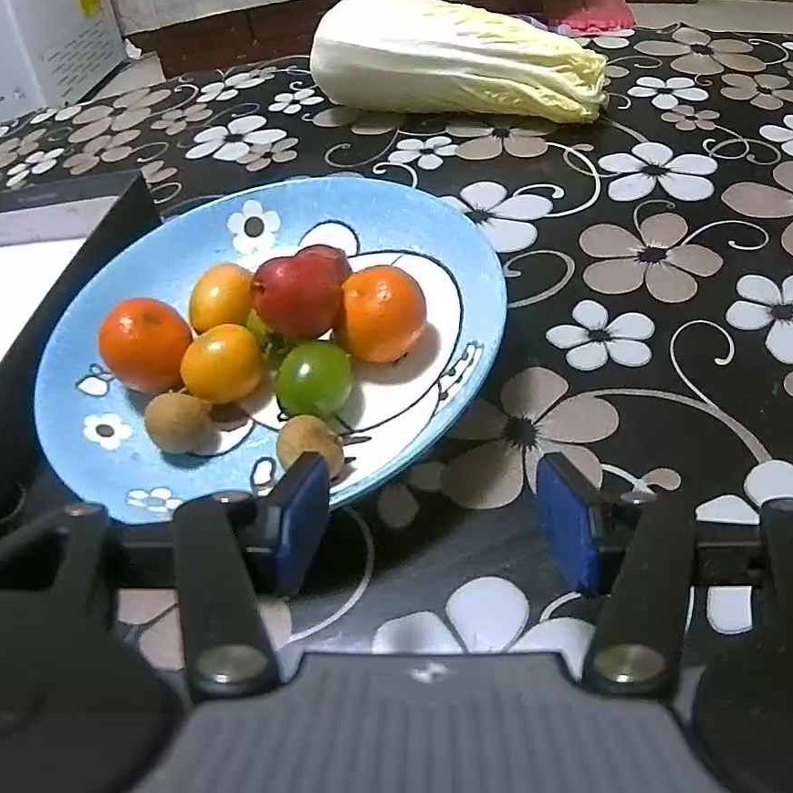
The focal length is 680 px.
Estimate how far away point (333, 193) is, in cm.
34.5
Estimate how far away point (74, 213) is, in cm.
38.9
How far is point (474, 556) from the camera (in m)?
0.218
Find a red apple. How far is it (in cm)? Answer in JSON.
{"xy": [292, 291], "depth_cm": 25.4}
